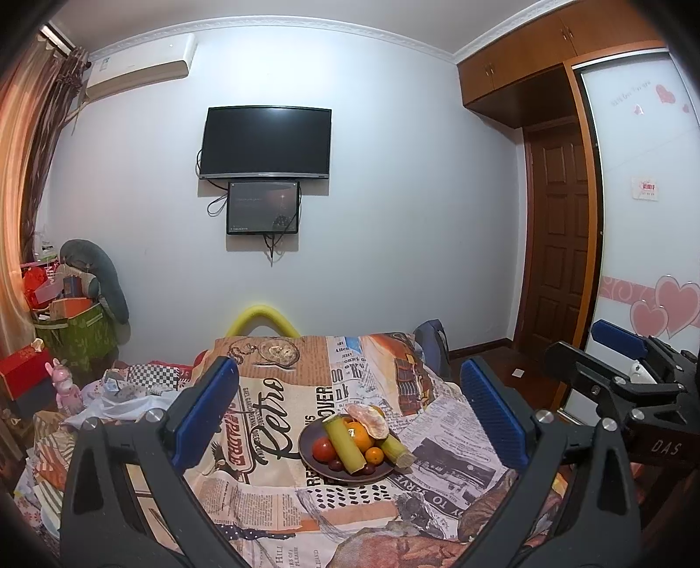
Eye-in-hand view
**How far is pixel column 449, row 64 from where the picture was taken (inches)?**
Approx. 60.9 in.

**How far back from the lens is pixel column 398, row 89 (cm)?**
Approx. 148.3 cm.

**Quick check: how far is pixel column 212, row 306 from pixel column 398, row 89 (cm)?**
Approx. 184.8 cm.

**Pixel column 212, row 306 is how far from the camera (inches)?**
Approx. 55.2 in.

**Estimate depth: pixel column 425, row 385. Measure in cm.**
Approx. 67.4 cm.

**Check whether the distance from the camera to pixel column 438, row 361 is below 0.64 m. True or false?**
False.

